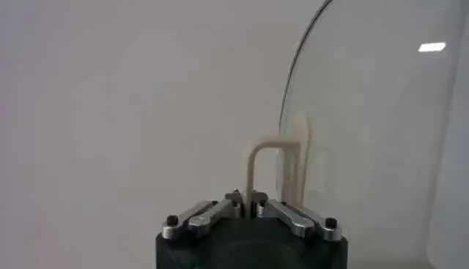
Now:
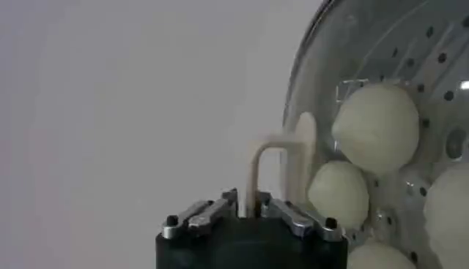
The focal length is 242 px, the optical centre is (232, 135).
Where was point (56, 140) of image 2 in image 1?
out of view
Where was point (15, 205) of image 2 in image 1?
[102, 59]
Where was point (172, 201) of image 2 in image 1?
[241, 55]
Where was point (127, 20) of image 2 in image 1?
out of view
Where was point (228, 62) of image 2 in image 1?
out of view
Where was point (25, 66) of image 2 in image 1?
out of view
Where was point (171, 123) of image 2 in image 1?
out of view
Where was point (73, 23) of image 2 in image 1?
out of view
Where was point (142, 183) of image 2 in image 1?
[212, 35]
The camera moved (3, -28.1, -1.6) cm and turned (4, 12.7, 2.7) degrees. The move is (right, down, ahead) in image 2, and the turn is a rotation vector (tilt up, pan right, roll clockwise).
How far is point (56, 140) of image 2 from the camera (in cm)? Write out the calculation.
In image 1: out of view, so can't triangulate
Depth ≈ 50.2 cm
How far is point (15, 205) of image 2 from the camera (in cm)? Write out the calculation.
In image 1: (102, 59)
Lens distortion: small
Corrected for the turn = (102, 59) rotated by (-4, -12.7, -2.7) degrees = (22, 75)
Disparity in y = 75 − 205 = -130 px
Pixels from centre = 75 − 135 = -60 px
Depth = (focal length × move down − pixels from centre × move ahead) / disparity = (242 × (-28.1) − (-60) × (-1.6)) / (-130) = (-6800.2 − 96) / (-130) = -6896.2 / (-130) = 53.0 cm
